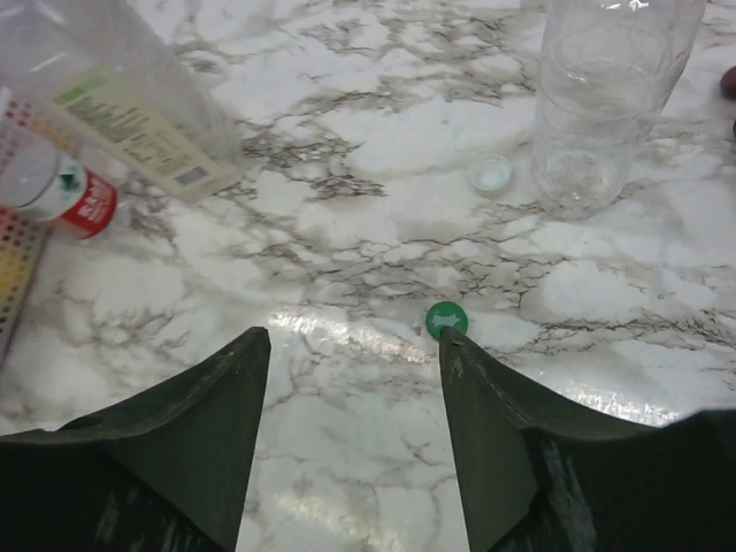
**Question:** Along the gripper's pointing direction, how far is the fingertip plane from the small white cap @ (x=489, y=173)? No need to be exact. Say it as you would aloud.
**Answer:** Two hundred nine millimetres.

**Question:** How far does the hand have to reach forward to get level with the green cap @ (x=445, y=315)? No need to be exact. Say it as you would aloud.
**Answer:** One hundred five millimetres.

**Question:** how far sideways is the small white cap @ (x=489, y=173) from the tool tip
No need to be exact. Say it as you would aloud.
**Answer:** Right one hundred millimetres.

